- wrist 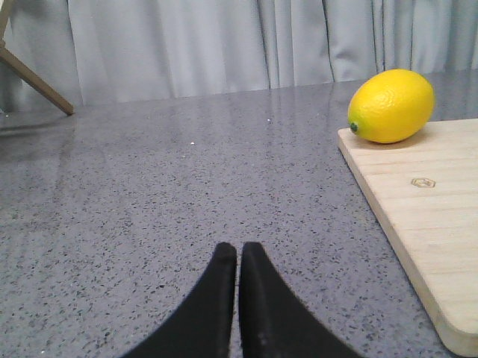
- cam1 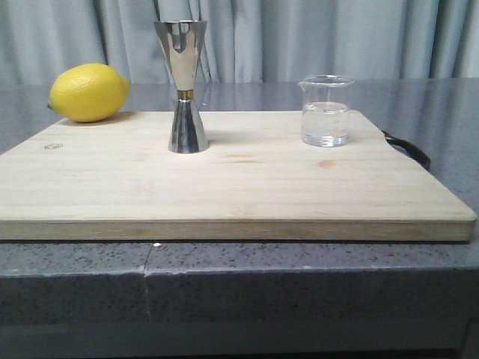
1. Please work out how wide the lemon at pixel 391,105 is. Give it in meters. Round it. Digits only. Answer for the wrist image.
0.08
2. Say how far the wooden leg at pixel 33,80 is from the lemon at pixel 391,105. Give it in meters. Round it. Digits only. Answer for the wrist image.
0.53
